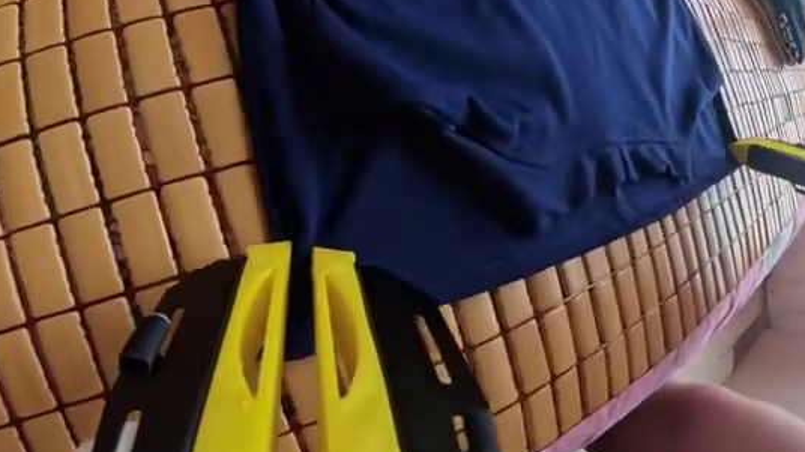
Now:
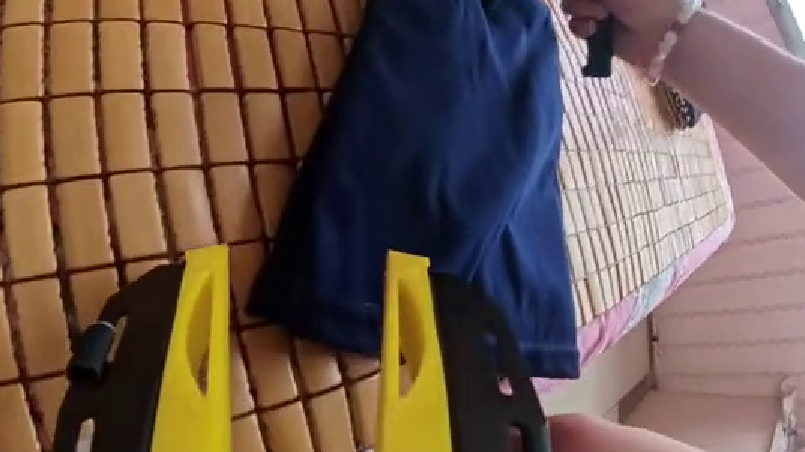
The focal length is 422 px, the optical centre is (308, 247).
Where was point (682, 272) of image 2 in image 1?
[799, 222]
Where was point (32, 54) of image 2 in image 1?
[174, 114]
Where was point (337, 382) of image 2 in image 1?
[512, 396]
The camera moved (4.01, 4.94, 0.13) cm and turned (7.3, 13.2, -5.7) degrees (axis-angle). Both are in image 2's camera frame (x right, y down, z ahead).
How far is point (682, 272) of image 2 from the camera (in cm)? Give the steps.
Same point in image 1: (799, 222)
Lens distortion: too large to triangulate
Depth by eye ≈ 54.6 cm
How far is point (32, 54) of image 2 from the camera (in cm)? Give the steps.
Same point in image 1: (174, 114)
Lens distortion: too large to triangulate
Depth by eye ≈ 17.2 cm
